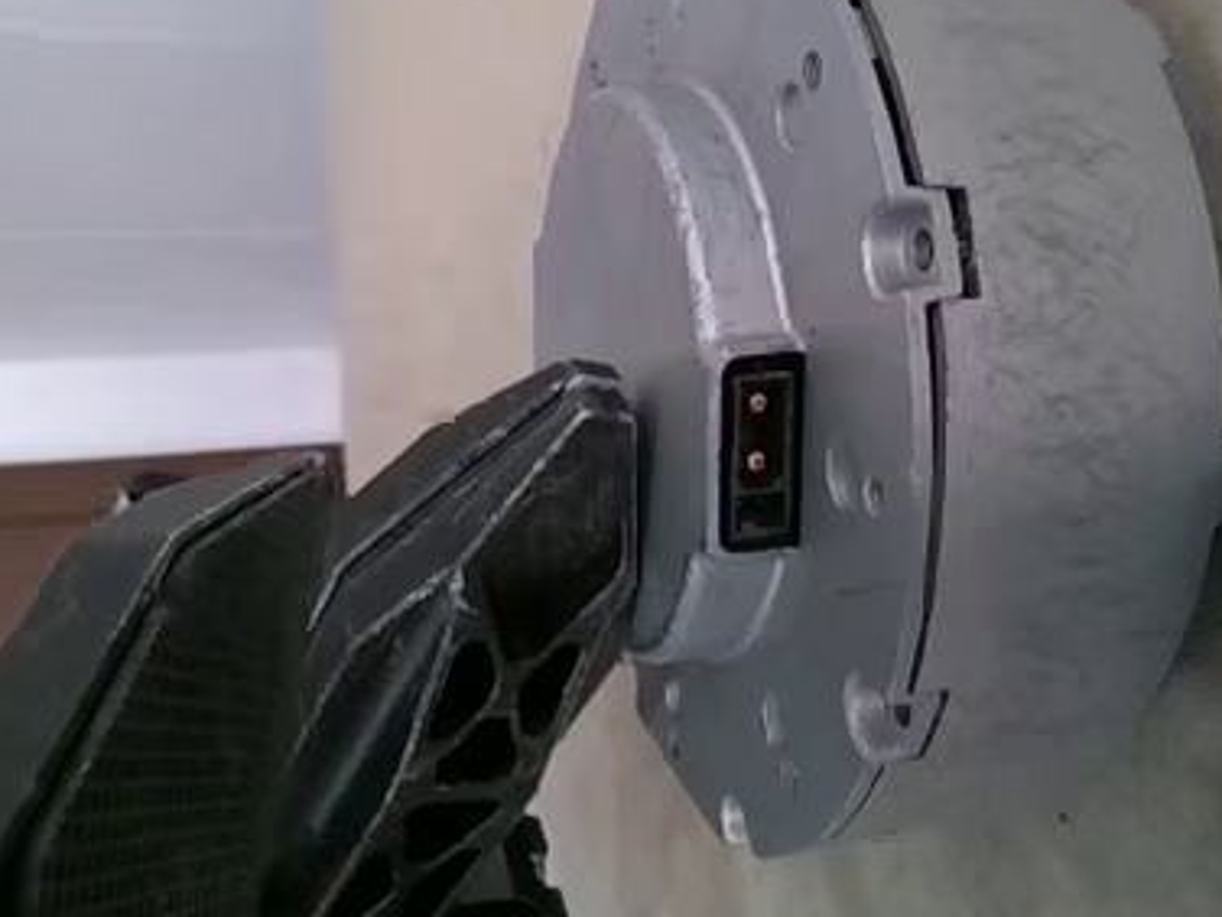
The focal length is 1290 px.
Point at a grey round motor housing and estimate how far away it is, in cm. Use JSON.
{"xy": [875, 225], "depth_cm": 9.2}
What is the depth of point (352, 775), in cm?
11.4
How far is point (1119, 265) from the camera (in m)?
0.092
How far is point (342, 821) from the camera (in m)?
0.114
